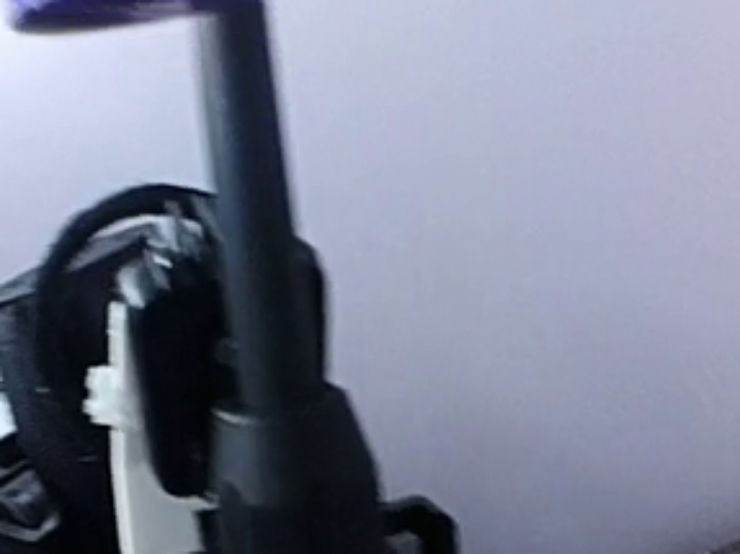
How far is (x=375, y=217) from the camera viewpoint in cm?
62.9

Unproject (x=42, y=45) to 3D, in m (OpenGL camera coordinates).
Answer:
(-0.233, 0.171, -0.595)

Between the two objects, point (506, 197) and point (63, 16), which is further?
point (506, 197)

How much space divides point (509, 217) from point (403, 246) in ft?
0.257

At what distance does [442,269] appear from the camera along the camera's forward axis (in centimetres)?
63.6

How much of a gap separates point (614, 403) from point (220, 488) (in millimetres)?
577

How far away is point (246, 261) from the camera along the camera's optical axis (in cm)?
11.9

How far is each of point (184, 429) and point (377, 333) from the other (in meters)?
0.491

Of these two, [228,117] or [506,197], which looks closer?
[228,117]

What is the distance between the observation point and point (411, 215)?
0.628 m

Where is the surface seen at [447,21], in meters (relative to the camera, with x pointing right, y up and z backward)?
(0.053, 0.179, -0.601)

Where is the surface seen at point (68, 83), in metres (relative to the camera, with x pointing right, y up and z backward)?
(-0.215, 0.142, -0.601)

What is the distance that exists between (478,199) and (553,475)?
8.78 inches

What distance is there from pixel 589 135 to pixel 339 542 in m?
0.543

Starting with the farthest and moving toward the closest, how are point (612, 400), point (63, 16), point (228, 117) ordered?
point (612, 400)
point (228, 117)
point (63, 16)

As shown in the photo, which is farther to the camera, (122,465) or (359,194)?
(359,194)

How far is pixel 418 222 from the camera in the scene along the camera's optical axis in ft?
2.064

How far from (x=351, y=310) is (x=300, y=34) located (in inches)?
7.92

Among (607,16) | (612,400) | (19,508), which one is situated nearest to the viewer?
(19,508)

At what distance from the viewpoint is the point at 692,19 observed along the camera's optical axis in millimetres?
600

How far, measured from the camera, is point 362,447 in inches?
4.80

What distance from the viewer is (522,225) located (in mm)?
630

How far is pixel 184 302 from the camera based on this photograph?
0.144 meters
